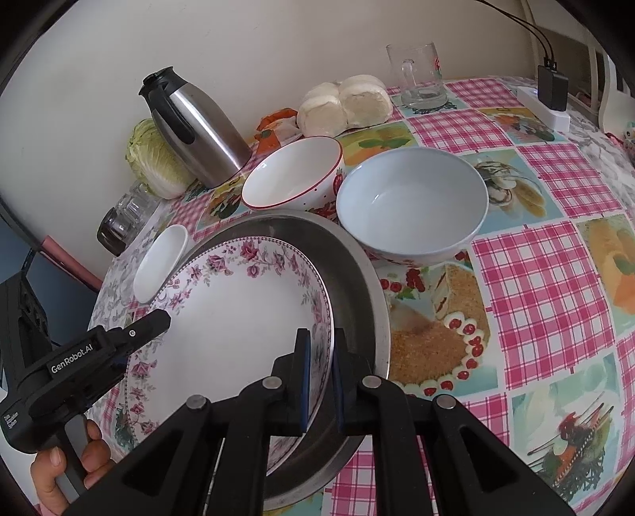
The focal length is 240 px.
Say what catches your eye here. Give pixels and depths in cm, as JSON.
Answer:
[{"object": "steel pan", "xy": [357, 286], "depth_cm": 13.7}, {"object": "floral plate", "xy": [238, 318], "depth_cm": 18.3}]

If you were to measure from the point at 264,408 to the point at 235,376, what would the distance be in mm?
106

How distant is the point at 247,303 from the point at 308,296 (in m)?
0.059

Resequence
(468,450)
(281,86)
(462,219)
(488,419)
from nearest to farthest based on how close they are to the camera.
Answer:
(468,450)
(488,419)
(462,219)
(281,86)

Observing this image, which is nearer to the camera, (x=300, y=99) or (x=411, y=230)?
(x=411, y=230)

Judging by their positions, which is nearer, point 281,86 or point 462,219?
point 462,219

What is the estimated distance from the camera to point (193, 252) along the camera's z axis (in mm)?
227

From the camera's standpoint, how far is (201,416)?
6.3cm

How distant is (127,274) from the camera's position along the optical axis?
0.457 metres

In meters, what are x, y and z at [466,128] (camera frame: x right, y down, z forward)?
(0.205, -0.198, 0.240)

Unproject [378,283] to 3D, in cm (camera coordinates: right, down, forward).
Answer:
(3.4, 0.6, 12.9)

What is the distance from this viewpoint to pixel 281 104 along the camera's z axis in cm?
47.0

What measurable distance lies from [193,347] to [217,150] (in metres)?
0.367

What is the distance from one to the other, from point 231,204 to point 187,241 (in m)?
0.137

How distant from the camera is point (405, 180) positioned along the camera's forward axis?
196 mm

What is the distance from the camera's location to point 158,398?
0.505ft

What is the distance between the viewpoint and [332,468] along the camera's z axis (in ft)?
0.284

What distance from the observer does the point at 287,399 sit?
3.04 inches
